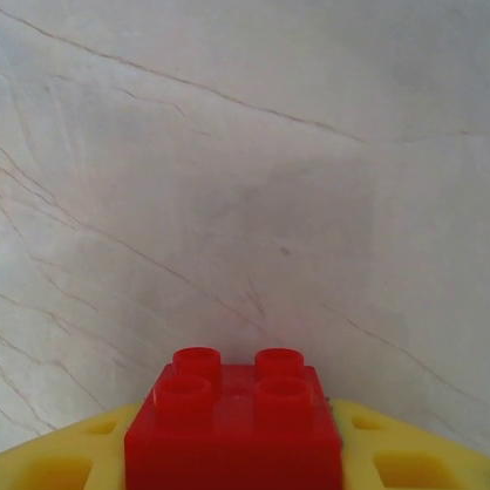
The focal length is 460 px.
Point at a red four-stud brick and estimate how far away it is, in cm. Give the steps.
Pixel: (232, 441)
Endpoints: (124, 440), (340, 440)
Size in pixels = 340 - 124 = 216 px
True size ~ 3.1 cm
Distance = focal length * true size / size in pixels = 460 * 3.1 / 216 = 6.6 cm
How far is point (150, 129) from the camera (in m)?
0.10
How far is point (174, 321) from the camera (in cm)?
10.2
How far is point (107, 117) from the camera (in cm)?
10.0
